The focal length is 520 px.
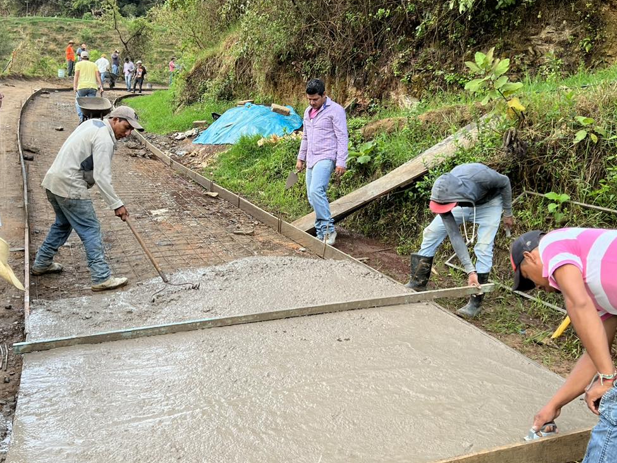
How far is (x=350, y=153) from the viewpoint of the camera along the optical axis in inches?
262

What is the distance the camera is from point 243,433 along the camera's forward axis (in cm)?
255

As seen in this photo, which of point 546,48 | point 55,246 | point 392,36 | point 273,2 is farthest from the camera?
point 273,2

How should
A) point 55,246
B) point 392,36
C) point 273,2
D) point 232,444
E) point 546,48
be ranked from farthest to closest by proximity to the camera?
point 273,2 > point 392,36 > point 546,48 > point 55,246 > point 232,444

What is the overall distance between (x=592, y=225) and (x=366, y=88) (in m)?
5.08

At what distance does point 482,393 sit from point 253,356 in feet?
4.43

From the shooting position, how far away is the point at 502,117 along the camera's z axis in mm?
5156

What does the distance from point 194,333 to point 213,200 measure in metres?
4.14

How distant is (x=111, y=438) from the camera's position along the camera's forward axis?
2.43 metres

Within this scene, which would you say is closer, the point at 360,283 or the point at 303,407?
the point at 303,407

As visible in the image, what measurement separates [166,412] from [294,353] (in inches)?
36.4

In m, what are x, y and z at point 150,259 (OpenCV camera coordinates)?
(-1.42, 0.25, 4.62)

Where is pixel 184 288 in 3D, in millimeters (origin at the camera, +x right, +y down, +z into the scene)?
(-1041, 474, 4324)

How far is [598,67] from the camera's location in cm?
623

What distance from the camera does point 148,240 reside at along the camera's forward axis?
219 inches

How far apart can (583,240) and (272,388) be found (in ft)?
5.72

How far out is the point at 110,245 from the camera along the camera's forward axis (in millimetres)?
5303

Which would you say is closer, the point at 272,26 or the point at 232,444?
the point at 232,444

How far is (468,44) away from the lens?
283 inches

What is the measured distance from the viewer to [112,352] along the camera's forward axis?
3165mm

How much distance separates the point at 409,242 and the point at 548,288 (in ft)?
10.9

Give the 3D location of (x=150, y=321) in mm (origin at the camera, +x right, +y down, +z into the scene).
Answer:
(-1138, 643, 3699)

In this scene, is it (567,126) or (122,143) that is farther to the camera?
(122,143)
